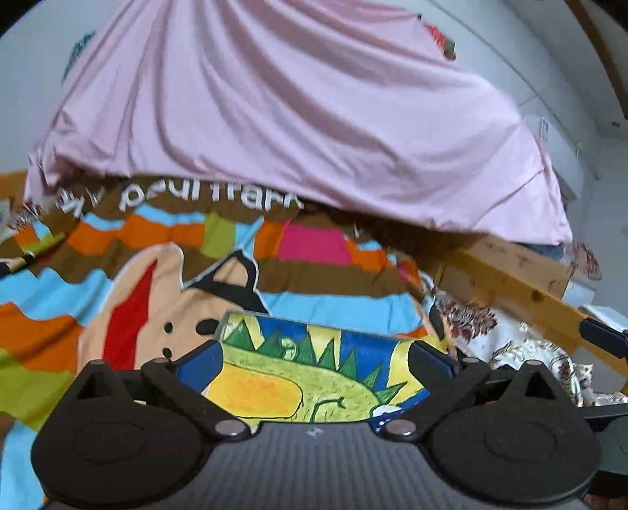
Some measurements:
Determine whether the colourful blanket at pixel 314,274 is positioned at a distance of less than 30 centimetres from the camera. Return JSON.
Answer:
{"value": false}
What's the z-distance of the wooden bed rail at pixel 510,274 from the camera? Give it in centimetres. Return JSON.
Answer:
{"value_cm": 56.0}
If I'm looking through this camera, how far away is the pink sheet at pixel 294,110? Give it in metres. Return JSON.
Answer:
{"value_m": 0.601}
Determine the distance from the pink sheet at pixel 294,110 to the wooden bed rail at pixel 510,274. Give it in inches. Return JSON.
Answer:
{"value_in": 24.7}
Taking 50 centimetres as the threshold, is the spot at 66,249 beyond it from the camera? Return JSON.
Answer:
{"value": false}
